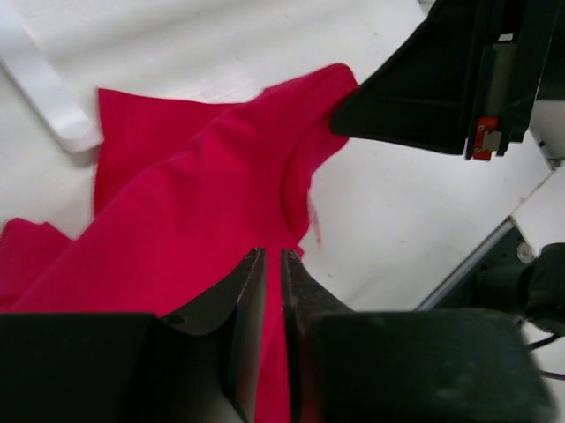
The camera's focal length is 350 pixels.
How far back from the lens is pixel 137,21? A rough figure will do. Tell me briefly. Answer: Depth: 335 mm.
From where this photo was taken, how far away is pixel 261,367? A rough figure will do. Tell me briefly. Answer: Close to 321 mm.
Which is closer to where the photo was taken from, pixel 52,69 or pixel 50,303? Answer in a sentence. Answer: Pixel 50,303 is nearer the lens.
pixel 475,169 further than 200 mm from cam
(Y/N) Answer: Y
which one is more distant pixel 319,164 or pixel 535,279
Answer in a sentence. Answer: It would be pixel 535,279.
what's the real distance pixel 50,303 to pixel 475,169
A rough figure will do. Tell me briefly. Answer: approx 504 mm
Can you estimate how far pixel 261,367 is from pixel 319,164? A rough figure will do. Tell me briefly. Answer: Roughly 200 mm.
